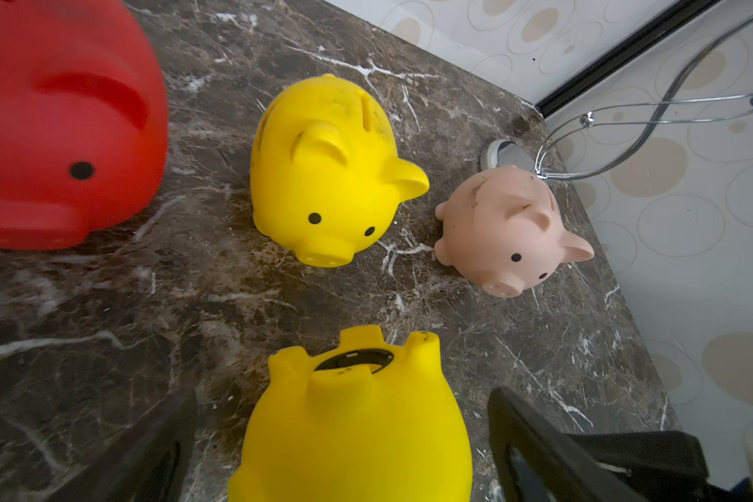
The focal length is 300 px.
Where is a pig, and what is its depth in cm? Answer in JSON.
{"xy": [333, 181], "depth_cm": 15.9}
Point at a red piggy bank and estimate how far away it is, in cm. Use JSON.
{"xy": [44, 94], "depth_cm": 9.9}
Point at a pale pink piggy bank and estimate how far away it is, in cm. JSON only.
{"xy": [505, 242], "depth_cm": 25.1}
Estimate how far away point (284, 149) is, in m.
0.160
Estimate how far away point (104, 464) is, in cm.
6.4
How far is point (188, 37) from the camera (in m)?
0.256
